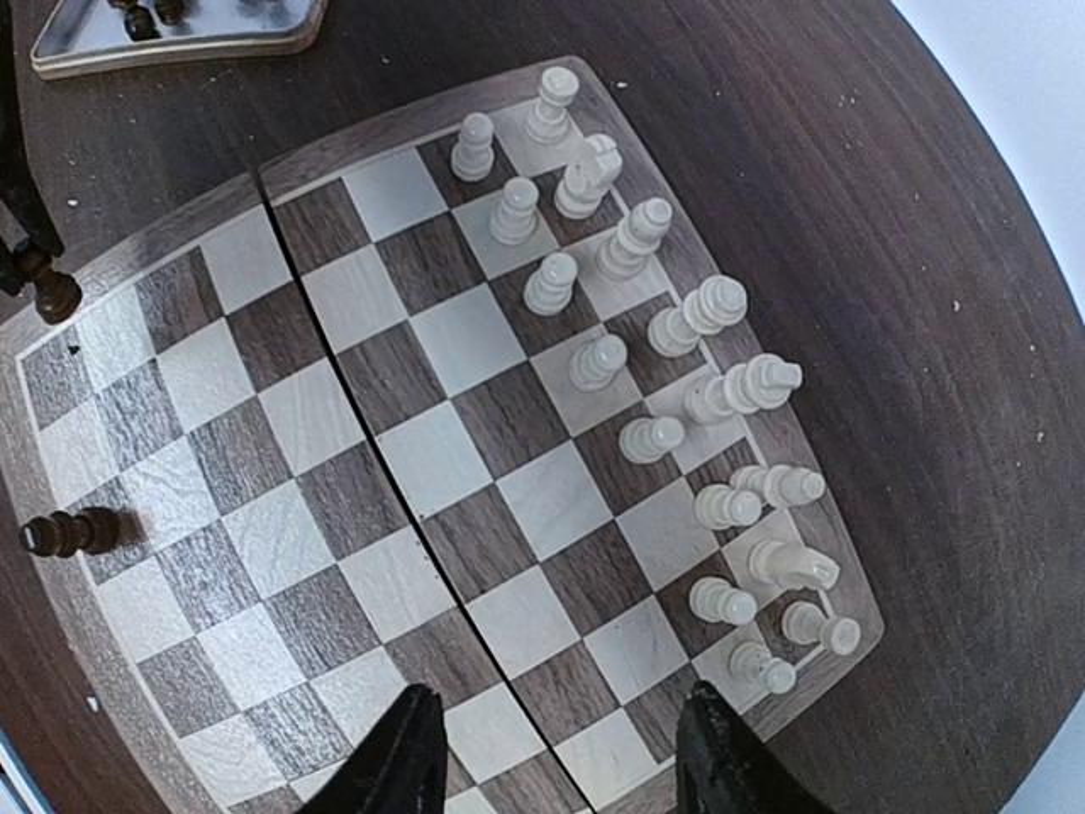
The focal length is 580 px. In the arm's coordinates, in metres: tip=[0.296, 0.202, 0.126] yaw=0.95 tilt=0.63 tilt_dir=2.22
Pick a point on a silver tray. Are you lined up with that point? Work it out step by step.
Silver tray: at (258, 33)
Going straight down, the gripper lands at: (503, 620)
Gap right in the picture: about -0.118 m
Gap up in the picture: about 0.250 m
Picture right, in the arm's axes = (cos(yaw), sin(yaw)) = (cos(0.95), sin(0.95)) = (0.582, 0.813)
Picture up, in the arm's axes = (-sin(yaw), cos(yaw)) = (-0.813, 0.582)
Move = gap right * picture right + gap up * picture up = -0.118 * (0.582, 0.813) + 0.250 * (-0.813, 0.582) = (-0.272, 0.050) m
New position = tip + move = (0.296, 0.202) + (-0.272, 0.050) = (0.024, 0.252) m
Distance to move = sqrt((-0.272)^2 + 0.050^2) = 0.277 m
Lined up (within 0.02 m)? 0.277 >= 0.02, so no
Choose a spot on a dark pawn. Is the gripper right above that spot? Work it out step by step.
Dark pawn: at (58, 535)
Going straight down, the gripper lands at: (503, 620)
Gap right in the picture: about -0.139 m
Gap up in the picture: about 0.025 m
Picture right, in the arm's axes = (cos(yaw), sin(yaw)) = (cos(0.95), sin(0.95)) = (0.582, 0.813)
Picture up, in the arm's axes = (-sin(yaw), cos(yaw)) = (-0.813, 0.582)
Move = gap right * picture right + gap up * picture up = -0.139 * (0.582, 0.813) + 0.025 * (-0.813, 0.582) = (-0.101, -0.098) m
New position = tip + move = (0.296, 0.202) + (-0.101, -0.098) = (0.195, 0.104) m
Distance to move = sqrt((-0.101)^2 + (-0.098)^2) = 0.141 m
Lined up (within 0.02 m)? 0.141 >= 0.02, so no
